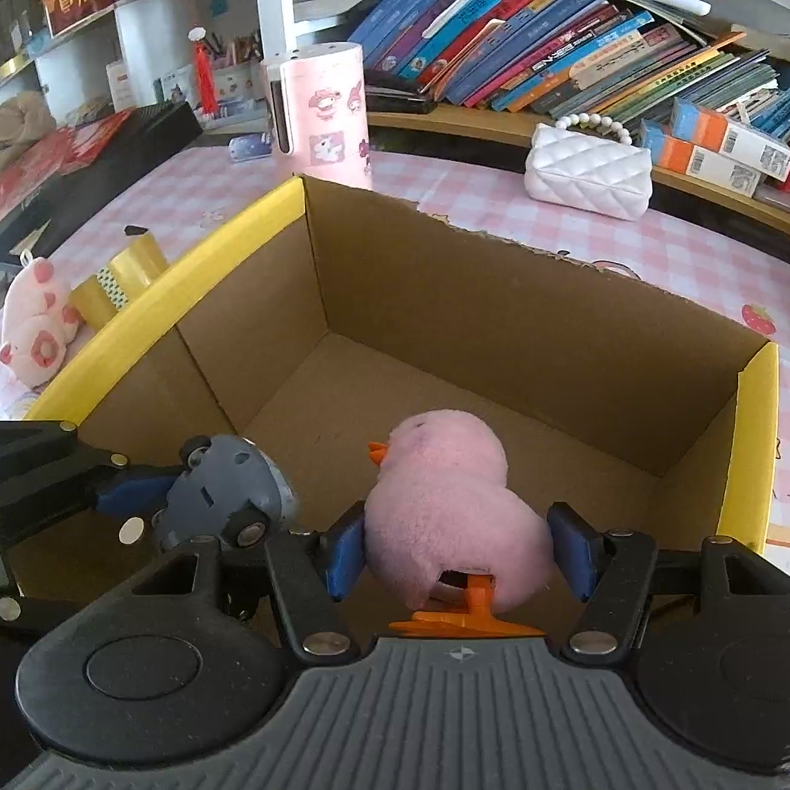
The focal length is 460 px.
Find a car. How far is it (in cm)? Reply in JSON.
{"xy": [226, 493], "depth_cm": 13.0}
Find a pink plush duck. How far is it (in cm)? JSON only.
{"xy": [451, 511], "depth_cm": 11.5}
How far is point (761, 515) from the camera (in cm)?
10.8
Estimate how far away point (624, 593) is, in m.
0.068
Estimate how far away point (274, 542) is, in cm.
8.7
